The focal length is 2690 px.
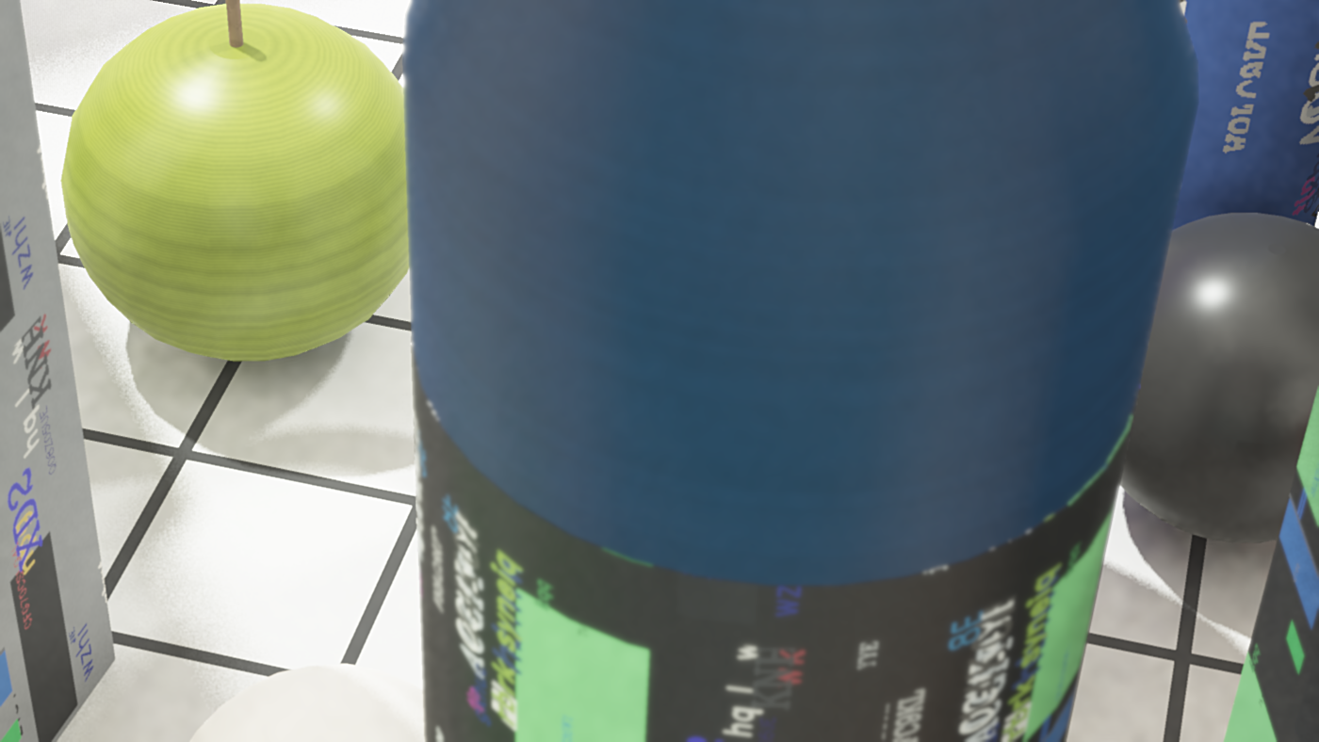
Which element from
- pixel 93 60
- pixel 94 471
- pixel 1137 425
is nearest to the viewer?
pixel 1137 425

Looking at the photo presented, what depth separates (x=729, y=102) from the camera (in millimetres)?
225

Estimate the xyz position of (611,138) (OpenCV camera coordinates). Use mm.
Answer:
(-4, -20, 229)

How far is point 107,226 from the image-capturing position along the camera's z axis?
46.6 cm

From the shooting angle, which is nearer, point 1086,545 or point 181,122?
point 1086,545

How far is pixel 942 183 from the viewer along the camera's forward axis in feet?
0.747

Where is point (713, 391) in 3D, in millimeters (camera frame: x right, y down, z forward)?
(5, 2, 238)

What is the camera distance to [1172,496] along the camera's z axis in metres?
0.449

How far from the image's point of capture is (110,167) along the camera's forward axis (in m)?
0.463

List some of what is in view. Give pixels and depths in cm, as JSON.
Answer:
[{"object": "ball", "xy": [1228, 377], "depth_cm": 43.6}]

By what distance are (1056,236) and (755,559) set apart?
42 millimetres

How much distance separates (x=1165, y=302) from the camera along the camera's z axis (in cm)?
44.4

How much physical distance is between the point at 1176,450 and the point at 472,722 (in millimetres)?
187

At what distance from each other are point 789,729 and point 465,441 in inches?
1.69

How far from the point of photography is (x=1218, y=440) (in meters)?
0.438

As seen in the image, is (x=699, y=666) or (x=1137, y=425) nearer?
(x=699, y=666)

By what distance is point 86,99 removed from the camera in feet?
1.562
